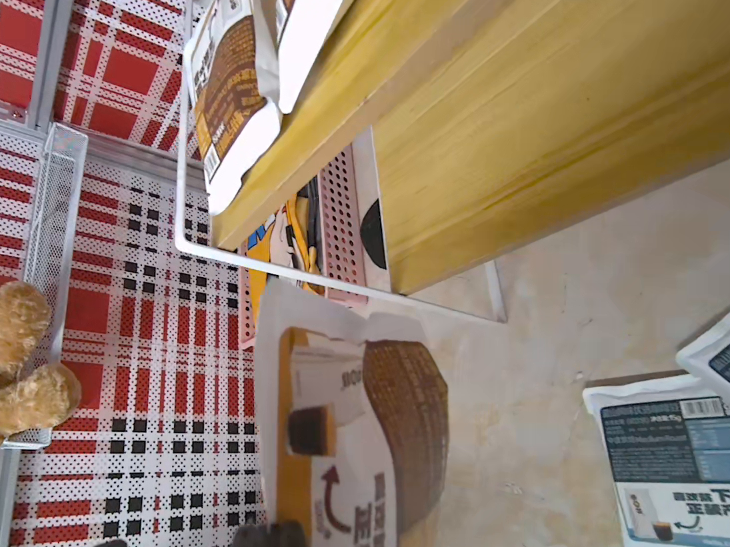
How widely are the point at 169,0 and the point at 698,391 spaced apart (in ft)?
2.24

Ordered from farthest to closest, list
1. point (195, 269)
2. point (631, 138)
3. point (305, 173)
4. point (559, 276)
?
point (195, 269), point (559, 276), point (631, 138), point (305, 173)

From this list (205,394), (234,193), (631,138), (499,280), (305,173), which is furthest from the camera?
(205,394)

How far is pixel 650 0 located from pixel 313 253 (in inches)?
16.85

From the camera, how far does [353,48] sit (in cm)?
20.1

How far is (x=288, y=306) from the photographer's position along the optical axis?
11.1 cm

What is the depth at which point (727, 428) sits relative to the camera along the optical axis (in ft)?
1.23

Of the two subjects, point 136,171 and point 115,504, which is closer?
point 115,504

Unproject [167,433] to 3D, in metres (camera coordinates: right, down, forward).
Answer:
(-0.331, 0.250, 0.684)

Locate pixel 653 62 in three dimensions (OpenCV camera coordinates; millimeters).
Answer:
(153, -107, 299)

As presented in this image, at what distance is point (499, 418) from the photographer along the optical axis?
49.3cm

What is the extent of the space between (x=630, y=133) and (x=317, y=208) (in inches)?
16.63

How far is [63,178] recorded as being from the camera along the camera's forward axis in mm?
634

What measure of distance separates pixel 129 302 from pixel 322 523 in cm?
72.4

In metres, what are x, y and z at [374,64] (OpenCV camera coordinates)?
(0.001, -0.076, 0.188)

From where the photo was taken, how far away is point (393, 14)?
0.18 metres

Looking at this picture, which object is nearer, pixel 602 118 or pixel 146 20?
pixel 602 118

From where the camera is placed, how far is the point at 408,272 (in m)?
0.40

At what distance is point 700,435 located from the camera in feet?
1.25

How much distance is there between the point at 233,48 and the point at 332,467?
20.6 centimetres

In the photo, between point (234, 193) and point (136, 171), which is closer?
point (234, 193)

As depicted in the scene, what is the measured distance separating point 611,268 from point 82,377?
0.69 metres

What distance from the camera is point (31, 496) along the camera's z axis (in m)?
0.52
